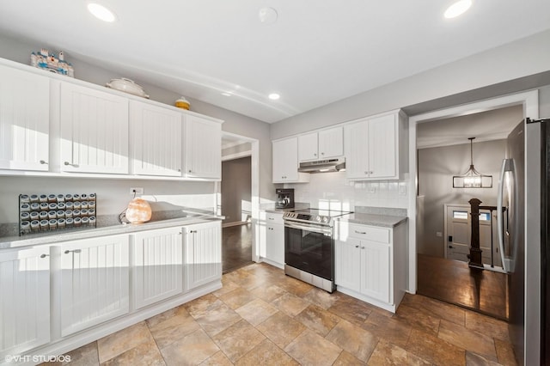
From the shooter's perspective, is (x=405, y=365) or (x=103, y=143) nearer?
(x=405, y=365)

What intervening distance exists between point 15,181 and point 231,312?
7.51 ft

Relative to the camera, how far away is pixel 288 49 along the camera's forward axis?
188cm

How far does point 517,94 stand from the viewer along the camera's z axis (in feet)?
6.40

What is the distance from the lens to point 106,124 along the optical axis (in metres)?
1.92

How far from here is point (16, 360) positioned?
1444 mm

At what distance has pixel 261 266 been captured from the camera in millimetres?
3422

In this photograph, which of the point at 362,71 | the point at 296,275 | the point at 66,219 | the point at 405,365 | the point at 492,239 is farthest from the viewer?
the point at 492,239

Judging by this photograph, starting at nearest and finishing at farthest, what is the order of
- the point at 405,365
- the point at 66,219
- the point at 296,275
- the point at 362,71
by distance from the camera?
the point at 405,365 < the point at 66,219 < the point at 362,71 < the point at 296,275

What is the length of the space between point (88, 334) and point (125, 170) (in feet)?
4.86

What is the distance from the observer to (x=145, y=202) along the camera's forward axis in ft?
7.27

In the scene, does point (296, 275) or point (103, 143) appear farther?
point (296, 275)

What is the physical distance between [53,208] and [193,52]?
1924 millimetres

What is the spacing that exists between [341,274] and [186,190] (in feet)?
7.71

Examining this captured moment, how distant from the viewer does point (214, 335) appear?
71.7 inches

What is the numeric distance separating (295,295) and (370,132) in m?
2.30

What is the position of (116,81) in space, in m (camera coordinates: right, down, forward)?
(-1.63, -1.05, 2.05)

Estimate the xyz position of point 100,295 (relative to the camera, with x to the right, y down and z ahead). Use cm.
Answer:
(-155, 100, 178)

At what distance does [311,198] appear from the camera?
364 cm

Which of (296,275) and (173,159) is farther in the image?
(296,275)

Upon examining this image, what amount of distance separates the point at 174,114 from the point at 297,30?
5.39 feet

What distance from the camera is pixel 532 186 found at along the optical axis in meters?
1.27

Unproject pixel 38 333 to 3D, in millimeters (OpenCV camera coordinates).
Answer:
(-1790, 1140, 1510)
